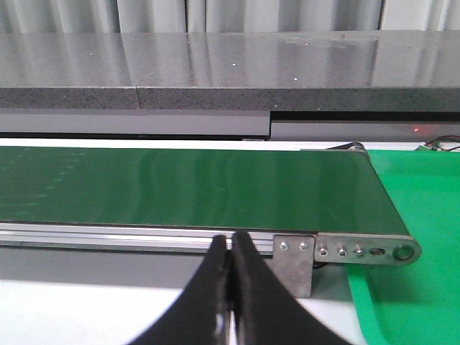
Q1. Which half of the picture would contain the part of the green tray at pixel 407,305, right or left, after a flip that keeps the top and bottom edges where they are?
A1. Left.

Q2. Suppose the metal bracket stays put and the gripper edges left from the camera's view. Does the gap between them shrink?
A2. No.

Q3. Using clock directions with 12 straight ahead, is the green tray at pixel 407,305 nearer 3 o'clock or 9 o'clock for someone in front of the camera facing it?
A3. 9 o'clock.

